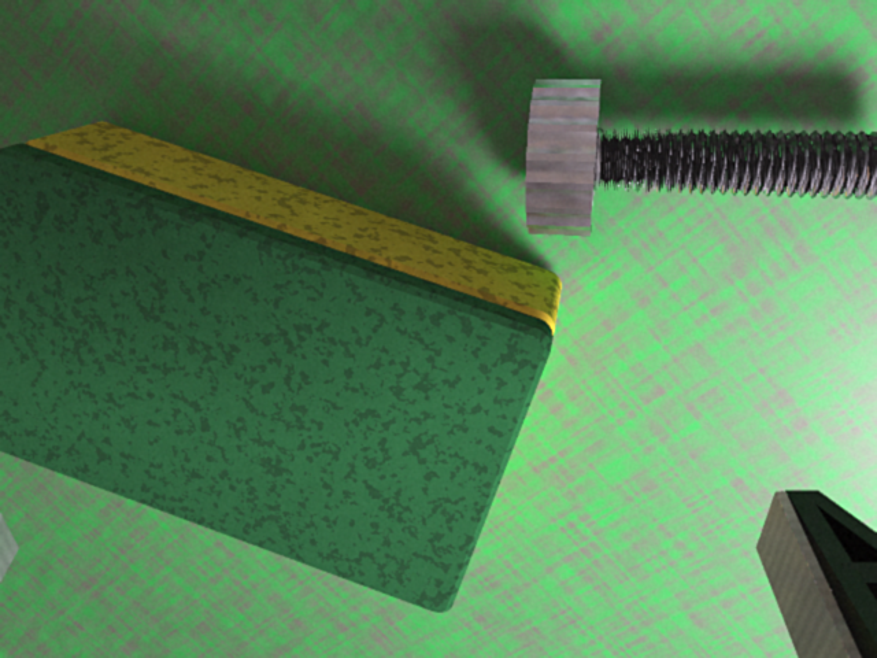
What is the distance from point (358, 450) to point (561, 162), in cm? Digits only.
5.8

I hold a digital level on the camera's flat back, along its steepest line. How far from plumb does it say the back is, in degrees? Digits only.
63

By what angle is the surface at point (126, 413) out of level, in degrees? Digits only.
0

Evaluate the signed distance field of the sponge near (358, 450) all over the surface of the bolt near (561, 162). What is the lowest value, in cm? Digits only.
0.9

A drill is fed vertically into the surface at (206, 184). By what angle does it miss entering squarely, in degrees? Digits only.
90

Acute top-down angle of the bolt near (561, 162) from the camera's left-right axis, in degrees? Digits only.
1

